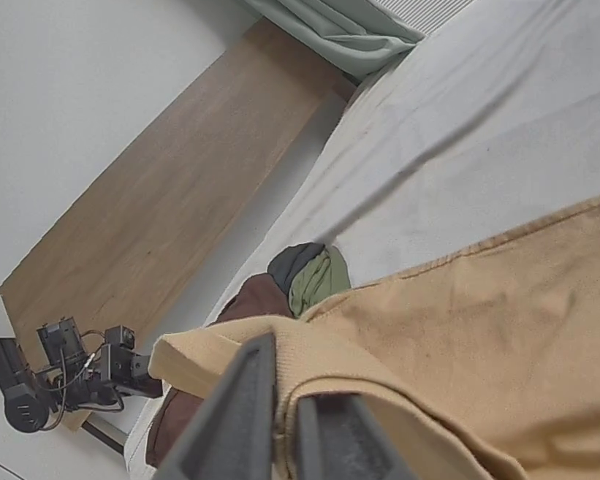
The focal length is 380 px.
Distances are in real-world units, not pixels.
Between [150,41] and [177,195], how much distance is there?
0.56 meters

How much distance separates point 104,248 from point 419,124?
2.835 ft

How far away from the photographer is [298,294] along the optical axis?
61.2 centimetres

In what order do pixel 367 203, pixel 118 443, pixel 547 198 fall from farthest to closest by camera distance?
pixel 118 443 → pixel 367 203 → pixel 547 198

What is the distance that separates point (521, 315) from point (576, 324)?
47mm

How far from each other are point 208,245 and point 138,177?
0.29m

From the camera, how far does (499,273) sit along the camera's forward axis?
32.1 centimetres

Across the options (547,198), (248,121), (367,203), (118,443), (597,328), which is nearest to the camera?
(597,328)

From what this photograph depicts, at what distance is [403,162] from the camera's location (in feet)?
2.20

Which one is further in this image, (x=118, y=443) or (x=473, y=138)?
(x=118, y=443)

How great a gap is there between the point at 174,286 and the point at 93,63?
750 mm

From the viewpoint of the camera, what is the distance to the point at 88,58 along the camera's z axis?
1.01 metres

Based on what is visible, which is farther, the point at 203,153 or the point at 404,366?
the point at 203,153

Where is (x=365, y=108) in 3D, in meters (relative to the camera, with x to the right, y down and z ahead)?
(0.206, -0.401, 1.119)

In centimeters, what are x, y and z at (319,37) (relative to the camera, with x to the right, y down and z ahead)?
(7.4, -68.1, 116.4)

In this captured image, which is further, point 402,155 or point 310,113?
point 310,113

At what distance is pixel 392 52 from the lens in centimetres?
112.3

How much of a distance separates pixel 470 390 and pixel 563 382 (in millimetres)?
72

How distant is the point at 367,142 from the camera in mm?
899

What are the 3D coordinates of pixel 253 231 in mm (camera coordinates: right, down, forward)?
(-144, -23, 1193)

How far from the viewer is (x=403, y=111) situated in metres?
0.83

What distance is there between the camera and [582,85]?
36.4cm

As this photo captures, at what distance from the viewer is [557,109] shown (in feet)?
1.27
